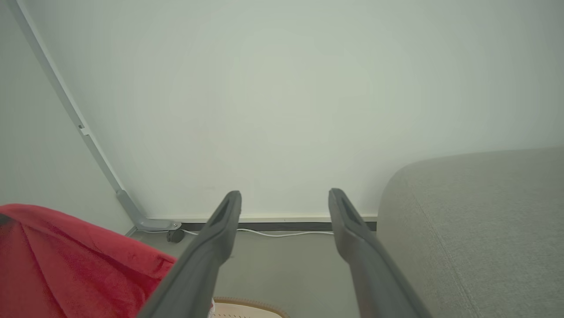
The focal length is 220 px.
**Question:** checking depth order, the seat at (480, 221) or the spot at (220, 156) nearer the camera?
**Answer:** The seat at (480, 221).

**Question:** please estimate depth for the spot at (455, 218)
**Answer:** 30 cm.

**Question:** So how far away from us is the spot at (176, 209) in this picture?
**Answer:** 91 cm.

**Question:** The seat at (480, 221) to the spot at (220, 156), how far?
**Answer:** 67 cm.

**Question:** I want to know how far the spot at (306, 62) is from the camera.
**Answer:** 54 cm.

